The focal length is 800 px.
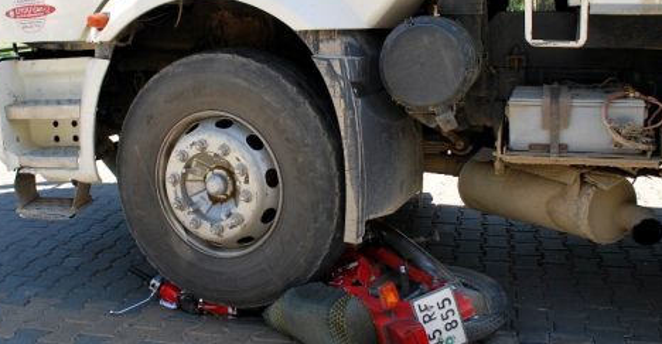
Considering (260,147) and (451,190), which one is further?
(451,190)

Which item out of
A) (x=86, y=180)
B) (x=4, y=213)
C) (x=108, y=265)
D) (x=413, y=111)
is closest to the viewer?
(x=413, y=111)

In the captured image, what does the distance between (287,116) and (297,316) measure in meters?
0.92

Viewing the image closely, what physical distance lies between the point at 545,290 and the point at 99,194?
3.94m

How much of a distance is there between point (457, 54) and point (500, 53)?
1.68 ft

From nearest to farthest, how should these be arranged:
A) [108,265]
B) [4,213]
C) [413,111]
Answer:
[413,111] → [108,265] → [4,213]

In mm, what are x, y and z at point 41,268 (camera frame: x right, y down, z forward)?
(-1828, 608, 5061)

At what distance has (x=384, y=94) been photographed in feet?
12.7

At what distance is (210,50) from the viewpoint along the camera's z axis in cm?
412

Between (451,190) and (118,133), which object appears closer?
(118,133)

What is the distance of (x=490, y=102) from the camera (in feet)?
12.8

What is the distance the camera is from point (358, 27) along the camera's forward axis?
11.8 feet

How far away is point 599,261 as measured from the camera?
15.8 feet

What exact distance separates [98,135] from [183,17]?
0.86 meters

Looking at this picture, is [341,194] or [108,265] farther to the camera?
[108,265]

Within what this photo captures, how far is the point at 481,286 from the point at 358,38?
135cm

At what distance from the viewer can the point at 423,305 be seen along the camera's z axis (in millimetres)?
3548

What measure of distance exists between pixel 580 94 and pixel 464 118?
24.6 inches

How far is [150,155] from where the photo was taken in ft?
13.4

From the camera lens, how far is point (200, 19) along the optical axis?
4.26m

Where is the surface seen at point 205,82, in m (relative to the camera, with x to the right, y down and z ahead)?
(-0.61, -0.43, 3.88)

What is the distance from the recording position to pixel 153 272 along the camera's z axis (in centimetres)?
487

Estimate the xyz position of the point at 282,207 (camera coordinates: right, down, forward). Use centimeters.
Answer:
(-23, 17, 384)
